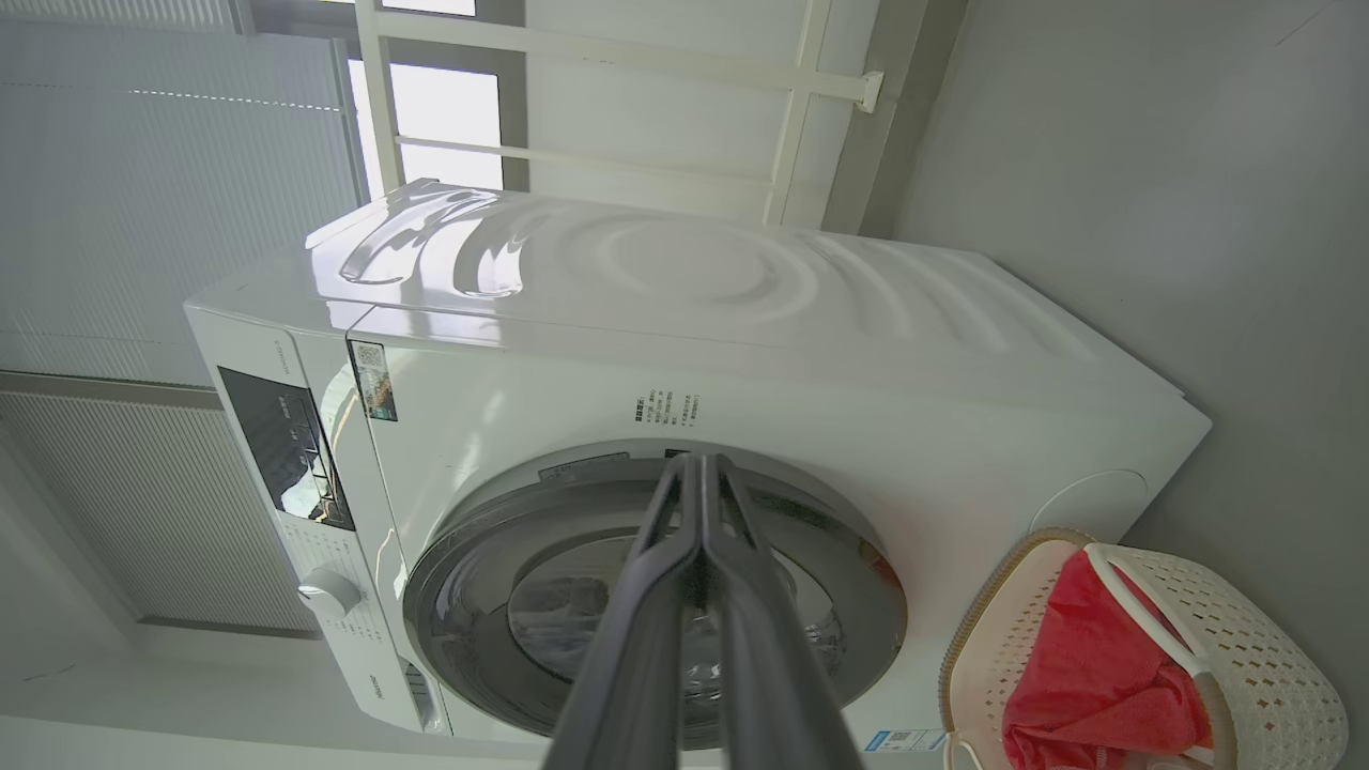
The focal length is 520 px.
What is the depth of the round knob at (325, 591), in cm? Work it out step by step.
Real span ~ 5.6 cm
Edge pixels: (309, 574), (346, 612)
Span in the image = sqrt((346 - 309)**2 + (612 - 574)**2) = 53 px
Depth = focal length * real span / span in the image = 520 * 5.6 / 53 = 54.9 cm
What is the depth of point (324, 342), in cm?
37.7
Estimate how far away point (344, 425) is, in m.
0.418
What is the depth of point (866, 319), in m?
0.488
